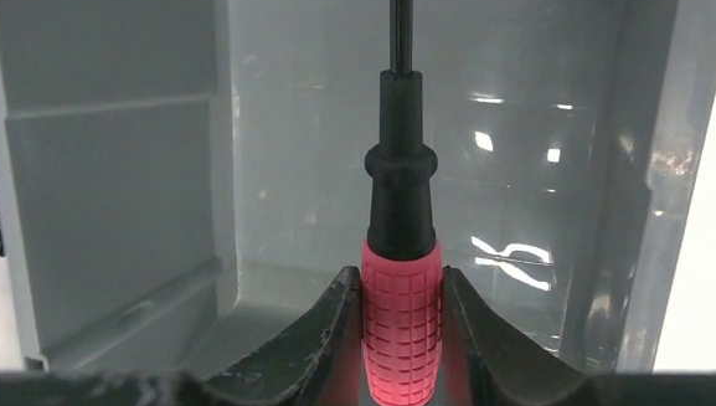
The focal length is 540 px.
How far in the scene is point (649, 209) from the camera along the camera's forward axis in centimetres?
16.3

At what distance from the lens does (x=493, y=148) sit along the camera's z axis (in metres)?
0.335

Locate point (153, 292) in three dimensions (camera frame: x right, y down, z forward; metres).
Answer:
(-0.128, 0.056, 0.348)

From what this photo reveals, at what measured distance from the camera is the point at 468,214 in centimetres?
35.1

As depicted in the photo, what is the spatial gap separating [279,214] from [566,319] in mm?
215

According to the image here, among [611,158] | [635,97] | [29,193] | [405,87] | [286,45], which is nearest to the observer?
[405,87]

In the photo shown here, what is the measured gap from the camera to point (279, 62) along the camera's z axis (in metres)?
0.372

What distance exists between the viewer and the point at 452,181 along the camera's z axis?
35.0cm

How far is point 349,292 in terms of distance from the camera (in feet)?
0.398

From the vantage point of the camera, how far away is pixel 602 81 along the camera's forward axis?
301 millimetres

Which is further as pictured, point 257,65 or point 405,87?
point 257,65

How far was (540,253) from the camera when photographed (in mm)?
340

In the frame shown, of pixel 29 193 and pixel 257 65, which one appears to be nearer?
pixel 29 193

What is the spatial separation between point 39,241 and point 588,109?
0.302 meters

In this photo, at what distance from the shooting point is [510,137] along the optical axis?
33.0cm

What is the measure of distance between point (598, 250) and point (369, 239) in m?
0.210

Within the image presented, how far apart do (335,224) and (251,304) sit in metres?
0.103

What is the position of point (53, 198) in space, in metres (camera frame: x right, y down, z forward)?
(-0.147, -0.002, 0.275)

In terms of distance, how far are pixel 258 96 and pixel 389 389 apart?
280 millimetres

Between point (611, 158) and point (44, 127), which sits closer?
point (44, 127)

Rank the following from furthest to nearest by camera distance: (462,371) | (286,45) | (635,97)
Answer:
(286,45), (635,97), (462,371)

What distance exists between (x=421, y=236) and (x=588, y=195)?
0.229m

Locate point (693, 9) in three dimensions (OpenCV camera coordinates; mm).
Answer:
(95, -55, 144)
